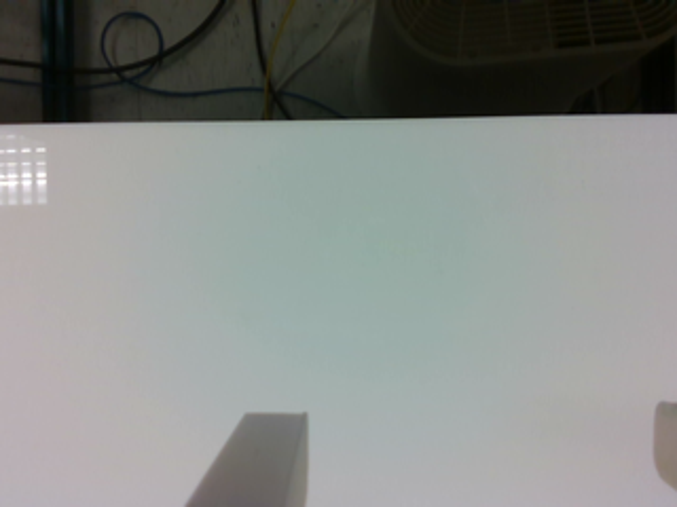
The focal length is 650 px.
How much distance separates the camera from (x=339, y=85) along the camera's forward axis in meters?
1.294

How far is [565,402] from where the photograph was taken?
0.346 m

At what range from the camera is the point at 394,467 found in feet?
1.138

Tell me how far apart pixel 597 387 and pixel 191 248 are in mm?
228

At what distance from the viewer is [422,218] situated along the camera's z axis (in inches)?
13.69

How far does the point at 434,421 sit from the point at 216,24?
113.0cm

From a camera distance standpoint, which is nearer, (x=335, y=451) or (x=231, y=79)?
(x=335, y=451)

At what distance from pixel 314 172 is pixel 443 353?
0.119m

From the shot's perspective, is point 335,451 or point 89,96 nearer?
point 335,451

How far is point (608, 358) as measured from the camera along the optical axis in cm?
34.7

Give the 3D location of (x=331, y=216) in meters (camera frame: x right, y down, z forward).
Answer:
(-0.005, -0.019, 0.348)

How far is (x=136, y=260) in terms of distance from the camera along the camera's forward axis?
0.347m

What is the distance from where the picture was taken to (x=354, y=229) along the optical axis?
1.140 feet

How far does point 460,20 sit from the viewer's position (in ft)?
2.890

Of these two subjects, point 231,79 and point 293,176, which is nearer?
point 293,176

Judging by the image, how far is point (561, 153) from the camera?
1.144 feet

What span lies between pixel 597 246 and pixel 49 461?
312 millimetres

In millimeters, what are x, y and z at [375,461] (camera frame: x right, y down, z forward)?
(19, 111, 347)

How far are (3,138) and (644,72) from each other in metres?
1.291

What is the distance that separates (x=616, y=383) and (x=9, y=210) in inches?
13.16

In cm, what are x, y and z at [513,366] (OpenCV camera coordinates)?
(9.2, 6.1, 34.6)
